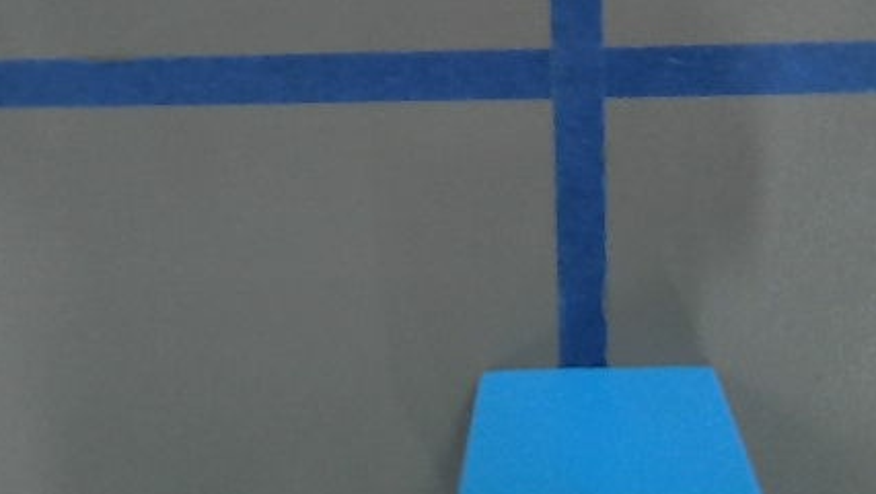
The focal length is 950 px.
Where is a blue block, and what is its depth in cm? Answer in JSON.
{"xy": [609, 484], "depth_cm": 15.2}
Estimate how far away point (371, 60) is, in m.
0.190
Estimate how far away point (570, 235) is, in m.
0.193
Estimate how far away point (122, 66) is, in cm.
19.4
